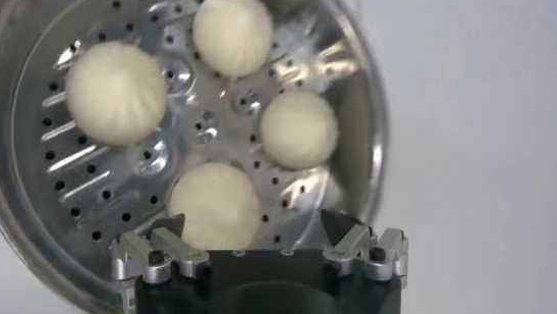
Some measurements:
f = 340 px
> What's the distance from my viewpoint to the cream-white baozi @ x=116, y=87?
approximately 228 mm
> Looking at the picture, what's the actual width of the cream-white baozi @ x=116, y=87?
approximately 68 mm
